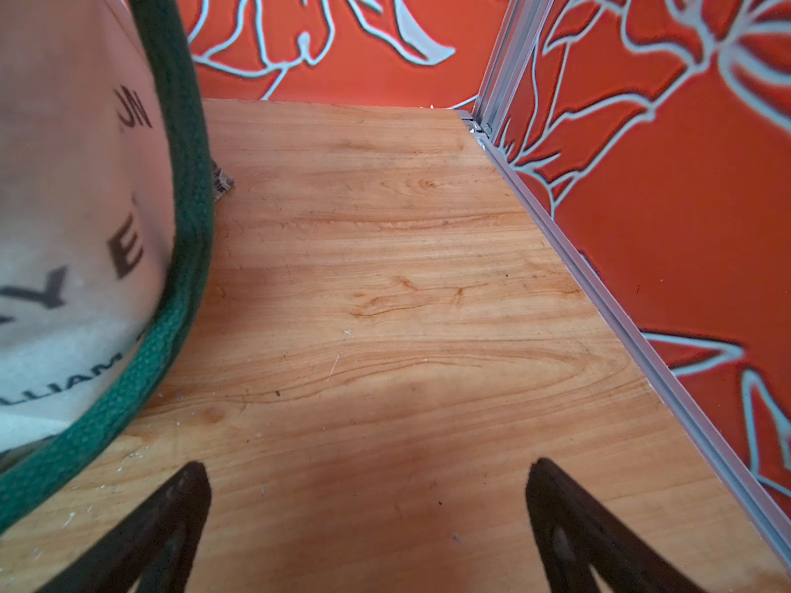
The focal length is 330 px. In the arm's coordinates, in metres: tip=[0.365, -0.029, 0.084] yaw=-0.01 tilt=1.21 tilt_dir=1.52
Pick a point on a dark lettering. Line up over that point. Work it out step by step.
Dark lettering: at (28, 295)
Spot straight below the gripper: (355, 526)
Offset right in the image ≈ -0.086 m
Offset up in the image ≈ 0.024 m
Image right, in the arm's axes = (cos(yaw), sin(yaw)) = (cos(-0.01), sin(-0.01)) = (1.000, -0.010)
Image up, in the arm's axes = (-sin(yaw), cos(yaw)) = (0.010, 1.000)
Move = offset right * image right + offset up * image up = -0.086 * (1.000, -0.010) + 0.024 * (0.010, 1.000) = (-0.086, 0.025) m
Target = tip + move = (0.365, -0.029) + (-0.086, 0.025) = (0.279, -0.004) m
Length of the move = sqrt((-0.086)^2 + 0.025^2) = 0.090 m
Lined up before moving (within 0.02 m)? 0.090 >= 0.02, so no
